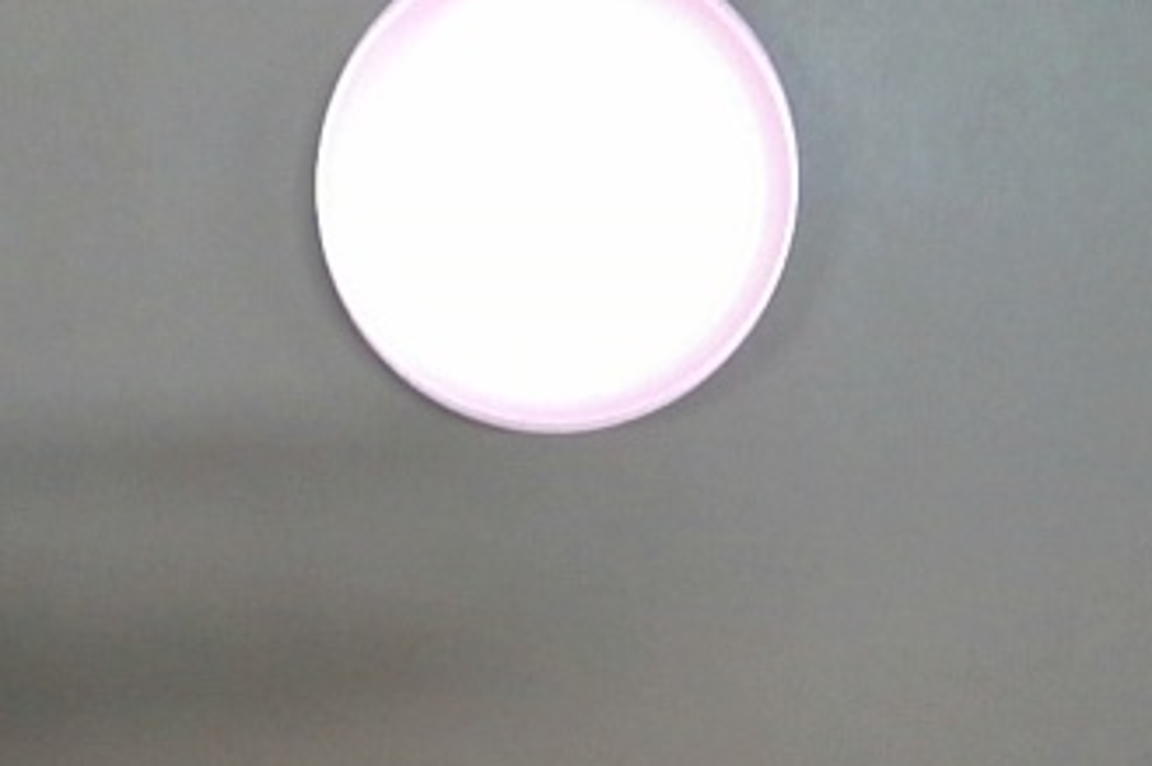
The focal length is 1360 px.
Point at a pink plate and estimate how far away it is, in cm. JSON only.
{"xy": [558, 138], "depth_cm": 56.4}
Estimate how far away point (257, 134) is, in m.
0.576
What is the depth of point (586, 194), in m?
0.567
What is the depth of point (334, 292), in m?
0.588
